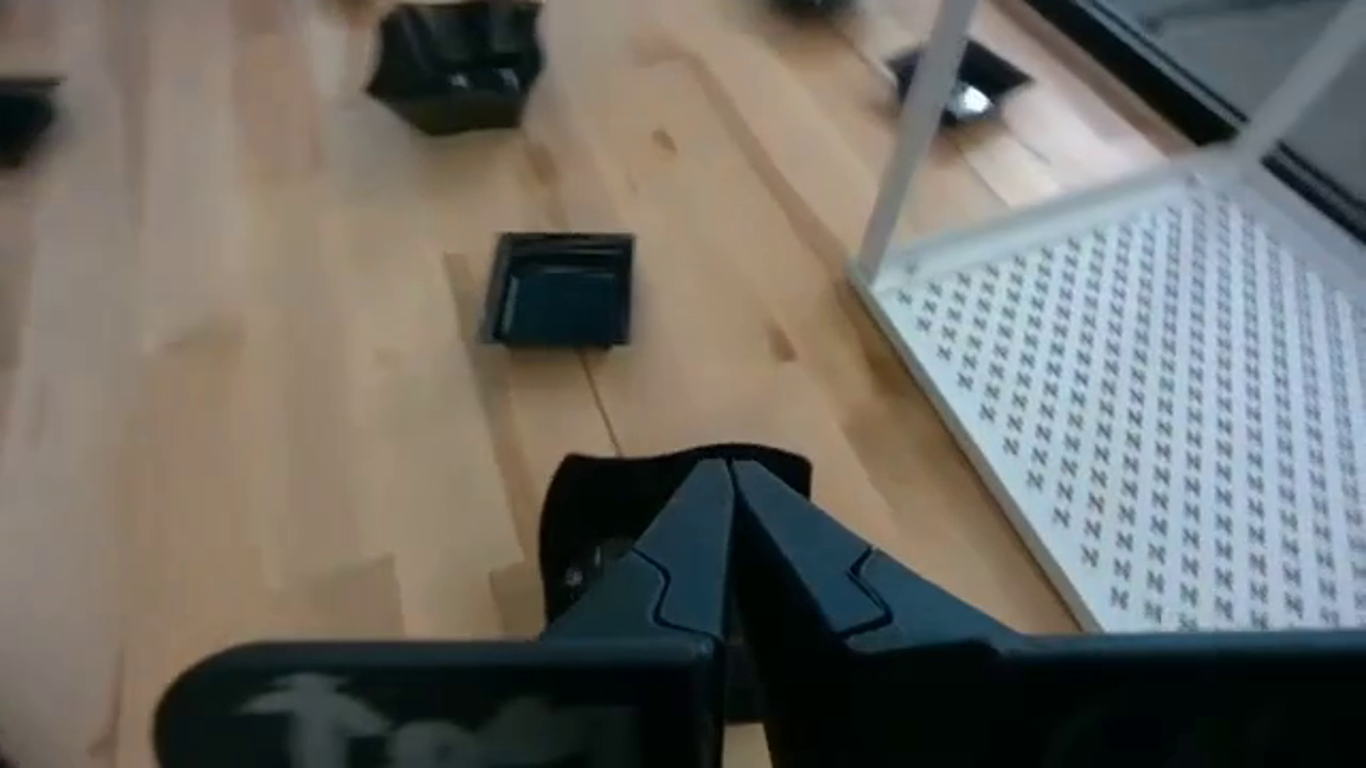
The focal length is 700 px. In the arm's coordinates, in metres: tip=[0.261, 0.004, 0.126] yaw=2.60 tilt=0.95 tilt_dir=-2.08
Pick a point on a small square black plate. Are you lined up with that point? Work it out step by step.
Small square black plate: pixel (558, 306)
Spot straight below the gripper: (728, 676)
Offset right in the image ≈ -0.067 m
Offset up in the image ≈ 0.145 m
Image right, in the arm's axes = (cos(yaw), sin(yaw)) = (cos(2.60), sin(2.60)) = (-0.857, 0.516)
Image up, in the arm's axes = (-sin(yaw), cos(yaw)) = (-0.516, -0.857)
Move = offset right × image right + offset up × image up = -0.067 × (-0.857, 0.516) + 0.145 × (-0.516, -0.857) = (-0.017, -0.159) m
New position = tip + move = (0.261, 0.004) + (-0.017, -0.159) = (0.244, -0.155) m
Length of the move = √((-0.017)² + (-0.159)²) = 0.160 m
Lined up (within 0.02 m)? 0.160 ≥ 0.02, so no
